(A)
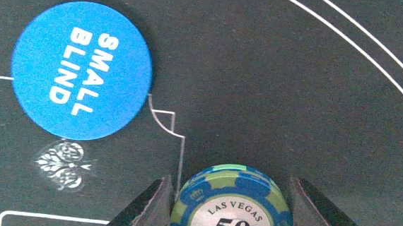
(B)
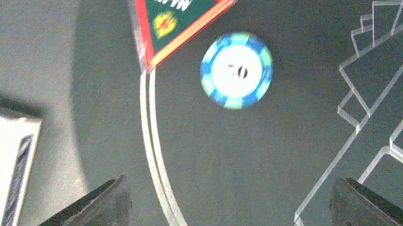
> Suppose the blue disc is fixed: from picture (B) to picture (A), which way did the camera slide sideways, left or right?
right
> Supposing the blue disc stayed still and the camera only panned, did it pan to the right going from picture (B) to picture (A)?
yes
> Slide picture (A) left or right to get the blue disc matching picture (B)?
right
